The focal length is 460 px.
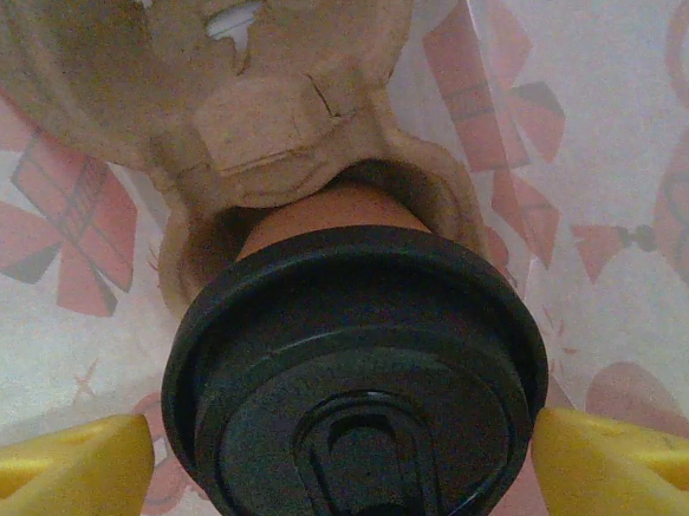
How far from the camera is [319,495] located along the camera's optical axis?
0.087m

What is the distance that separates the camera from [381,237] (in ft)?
0.275

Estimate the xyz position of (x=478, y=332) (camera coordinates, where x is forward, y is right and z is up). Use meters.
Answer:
(0.080, 0.023, -0.013)

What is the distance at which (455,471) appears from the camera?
9.0cm

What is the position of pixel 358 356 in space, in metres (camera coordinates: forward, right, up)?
(0.074, 0.002, -0.016)

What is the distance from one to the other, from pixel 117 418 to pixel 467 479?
6.8 centimetres

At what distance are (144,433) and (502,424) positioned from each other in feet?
0.227

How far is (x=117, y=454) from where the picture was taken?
80mm

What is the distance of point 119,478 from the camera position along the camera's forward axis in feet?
0.264

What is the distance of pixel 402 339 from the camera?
0.242 feet

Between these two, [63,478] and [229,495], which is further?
[229,495]

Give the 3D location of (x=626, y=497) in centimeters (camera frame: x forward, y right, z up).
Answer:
(6.6, 4.1, -3.5)

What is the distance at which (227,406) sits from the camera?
78 mm

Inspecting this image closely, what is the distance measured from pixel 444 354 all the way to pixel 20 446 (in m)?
0.071

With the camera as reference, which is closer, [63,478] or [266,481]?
[63,478]

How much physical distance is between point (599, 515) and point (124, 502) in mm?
81

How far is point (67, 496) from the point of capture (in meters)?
0.066

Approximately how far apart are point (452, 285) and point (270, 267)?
0.111ft

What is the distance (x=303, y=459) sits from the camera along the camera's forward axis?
8.3 centimetres

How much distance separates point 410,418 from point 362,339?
1.8 centimetres
